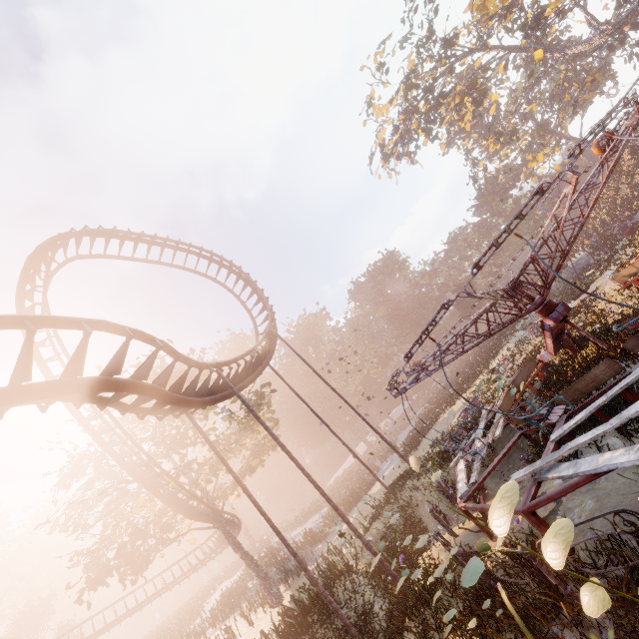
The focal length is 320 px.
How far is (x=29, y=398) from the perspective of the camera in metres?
6.04

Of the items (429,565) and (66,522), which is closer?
(429,565)

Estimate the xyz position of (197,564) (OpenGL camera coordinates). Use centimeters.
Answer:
(-1280, -2565, -3344)

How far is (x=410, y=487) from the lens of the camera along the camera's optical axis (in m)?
15.5

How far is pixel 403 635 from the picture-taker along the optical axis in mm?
7570

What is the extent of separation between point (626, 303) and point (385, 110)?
28036mm

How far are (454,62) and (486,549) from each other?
39.0 metres

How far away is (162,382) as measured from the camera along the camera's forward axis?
9453 millimetres

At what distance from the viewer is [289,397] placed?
69.4 m

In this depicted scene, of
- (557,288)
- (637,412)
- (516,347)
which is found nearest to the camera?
(637,412)

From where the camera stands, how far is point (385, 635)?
8.37m

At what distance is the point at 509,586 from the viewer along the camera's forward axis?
21.4 ft

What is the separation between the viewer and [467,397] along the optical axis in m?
23.5

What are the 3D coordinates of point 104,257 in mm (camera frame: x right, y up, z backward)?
(-13911, 4034, -20656)

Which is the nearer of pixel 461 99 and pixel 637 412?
pixel 637 412

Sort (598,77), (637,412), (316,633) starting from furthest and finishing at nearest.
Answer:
(598,77) → (316,633) → (637,412)

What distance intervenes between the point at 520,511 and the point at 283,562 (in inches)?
1134

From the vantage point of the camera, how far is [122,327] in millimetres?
7977

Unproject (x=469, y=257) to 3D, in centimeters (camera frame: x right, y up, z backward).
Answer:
(3295, 1368, -7006)

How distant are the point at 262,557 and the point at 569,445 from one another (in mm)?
37378

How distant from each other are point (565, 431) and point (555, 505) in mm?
1598

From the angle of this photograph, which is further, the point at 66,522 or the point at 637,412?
the point at 66,522

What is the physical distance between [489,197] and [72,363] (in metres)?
66.1
